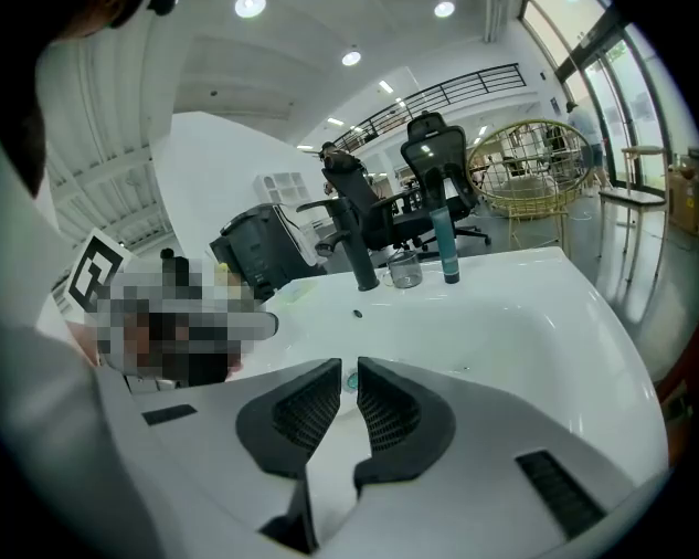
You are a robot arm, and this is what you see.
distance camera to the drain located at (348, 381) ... 28.9 centimeters
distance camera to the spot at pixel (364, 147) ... 447.6 centimeters
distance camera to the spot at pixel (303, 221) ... 296.9 centimeters
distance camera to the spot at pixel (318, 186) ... 345.9 centimeters
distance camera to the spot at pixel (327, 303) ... 35.0 centimeters
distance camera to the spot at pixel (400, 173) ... 451.5 centimeters
